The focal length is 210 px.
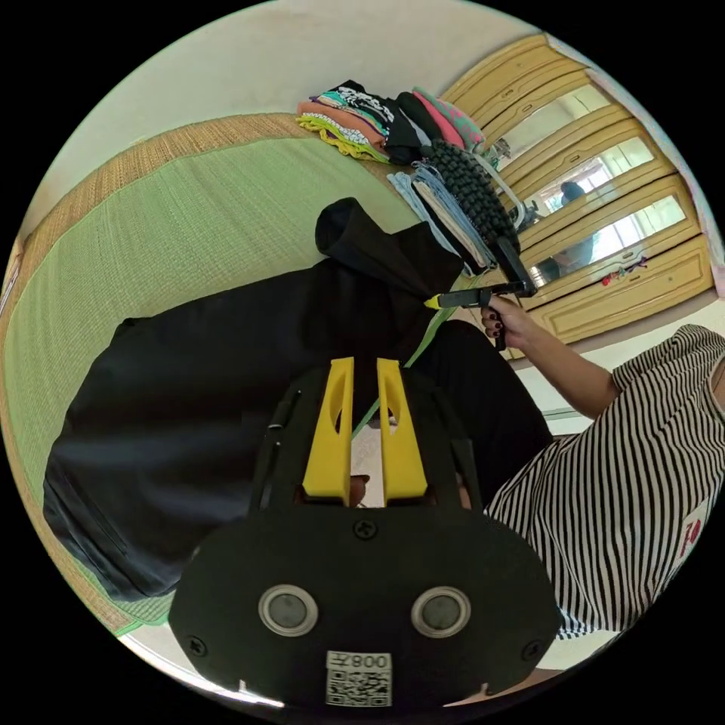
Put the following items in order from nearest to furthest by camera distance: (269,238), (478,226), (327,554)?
(327,554)
(269,238)
(478,226)

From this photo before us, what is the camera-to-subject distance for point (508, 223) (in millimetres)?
488

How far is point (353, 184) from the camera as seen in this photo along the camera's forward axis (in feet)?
1.72

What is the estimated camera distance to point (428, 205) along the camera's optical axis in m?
0.60

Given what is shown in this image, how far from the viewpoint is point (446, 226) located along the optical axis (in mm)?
608

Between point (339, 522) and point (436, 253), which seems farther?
point (436, 253)

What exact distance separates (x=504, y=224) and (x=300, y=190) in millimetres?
619

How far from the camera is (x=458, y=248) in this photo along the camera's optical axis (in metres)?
0.63

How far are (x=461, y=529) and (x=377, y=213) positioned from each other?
0.72m

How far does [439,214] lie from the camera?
1.937 ft

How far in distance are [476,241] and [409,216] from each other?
244 mm

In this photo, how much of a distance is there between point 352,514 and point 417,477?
2.6cm

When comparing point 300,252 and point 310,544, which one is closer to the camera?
point 310,544

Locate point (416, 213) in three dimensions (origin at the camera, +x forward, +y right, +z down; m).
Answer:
(0.636, 0.177, -0.571)

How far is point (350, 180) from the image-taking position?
52.1cm

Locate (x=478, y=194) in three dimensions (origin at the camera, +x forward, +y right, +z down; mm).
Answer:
(474, 349, -554)

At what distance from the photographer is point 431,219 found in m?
0.62
